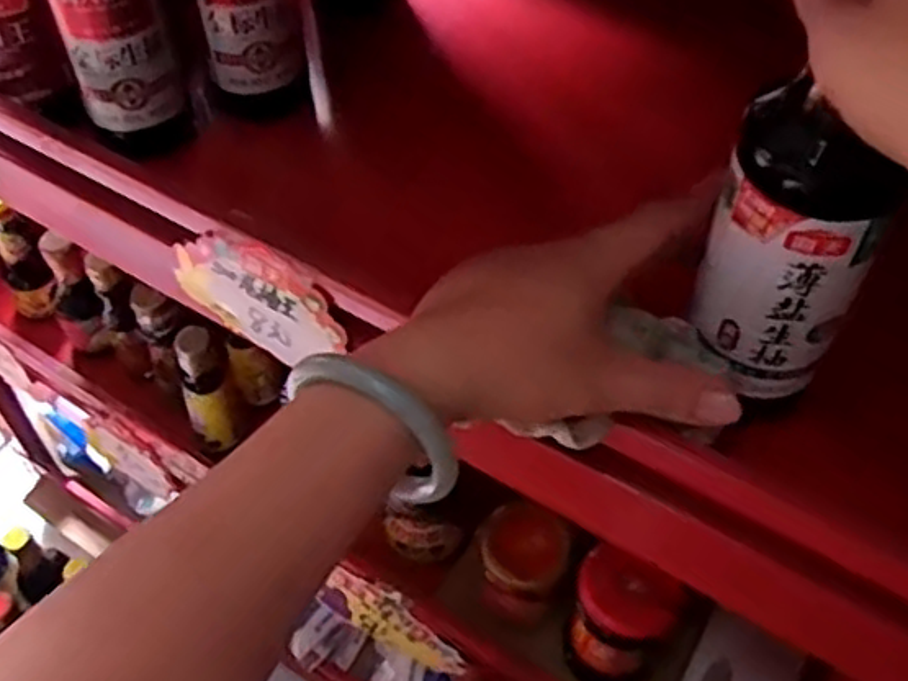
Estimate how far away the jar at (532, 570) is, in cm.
70.5
